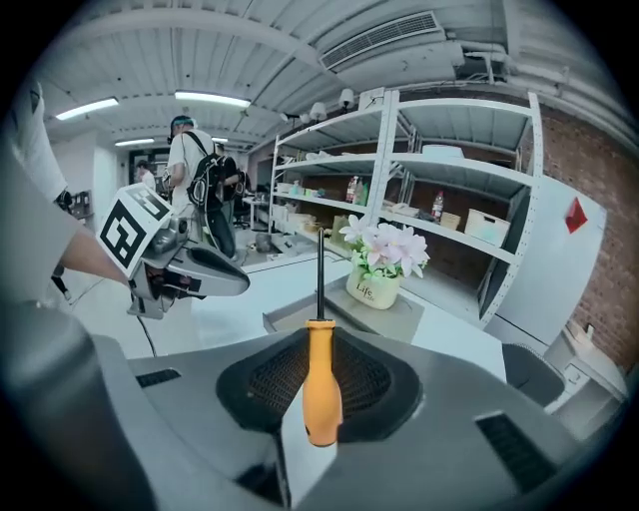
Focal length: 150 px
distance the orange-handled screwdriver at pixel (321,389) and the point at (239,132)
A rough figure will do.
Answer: About 586 cm apart.
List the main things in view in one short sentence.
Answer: In view are a screwdriver, a pot of flowers, metal shelves with bottles and boxes on them, a gripper with a black-and-white marker, and some people in the background.
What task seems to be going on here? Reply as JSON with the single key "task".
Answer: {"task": "holding or moving a tool with a gripper"}
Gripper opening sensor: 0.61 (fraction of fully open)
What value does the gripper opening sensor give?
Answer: The gripper opening sensor reads 0.61 of fully open.
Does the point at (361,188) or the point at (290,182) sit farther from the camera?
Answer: The point at (290,182) is the more distant one.
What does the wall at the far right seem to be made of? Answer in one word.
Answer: Brick
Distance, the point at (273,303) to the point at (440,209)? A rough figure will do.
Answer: Just about 113 cm.
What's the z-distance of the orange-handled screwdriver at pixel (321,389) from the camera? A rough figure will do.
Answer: It's about 10 cm away.
